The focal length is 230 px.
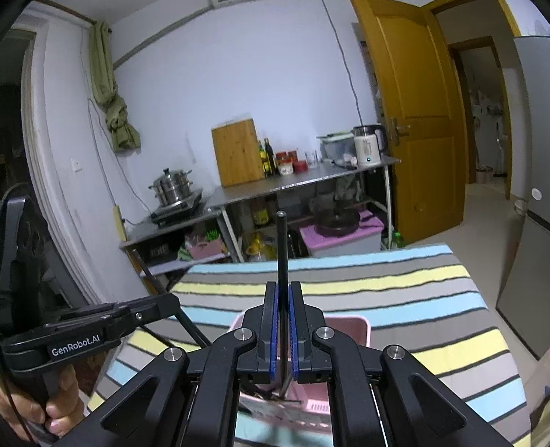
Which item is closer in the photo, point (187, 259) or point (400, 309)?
point (400, 309)

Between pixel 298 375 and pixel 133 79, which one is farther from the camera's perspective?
pixel 133 79

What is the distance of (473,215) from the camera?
5.308ft

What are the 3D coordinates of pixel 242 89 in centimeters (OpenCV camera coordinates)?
(-23.7, -95.2, 140.3)

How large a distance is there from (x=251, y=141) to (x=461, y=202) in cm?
183.5

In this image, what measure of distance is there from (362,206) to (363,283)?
1260 millimetres

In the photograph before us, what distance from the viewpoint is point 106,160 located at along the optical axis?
1207 millimetres

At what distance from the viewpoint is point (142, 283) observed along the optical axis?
1341 mm

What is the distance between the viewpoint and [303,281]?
1.623 feet

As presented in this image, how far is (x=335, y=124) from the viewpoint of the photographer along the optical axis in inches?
60.31

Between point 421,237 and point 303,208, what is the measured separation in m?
0.997

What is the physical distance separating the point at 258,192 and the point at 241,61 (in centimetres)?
100.9

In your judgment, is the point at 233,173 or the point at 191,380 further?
the point at 233,173

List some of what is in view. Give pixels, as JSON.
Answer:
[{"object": "black chopstick", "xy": [281, 250]}, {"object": "pink basket", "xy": [350, 329]}]

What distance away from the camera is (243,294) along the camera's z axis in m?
0.494

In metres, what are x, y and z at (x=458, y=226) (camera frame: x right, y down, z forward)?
(1.651, 0.012, 1.548)

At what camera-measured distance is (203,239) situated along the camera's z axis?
130.0 cm

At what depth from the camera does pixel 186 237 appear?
134.4 centimetres
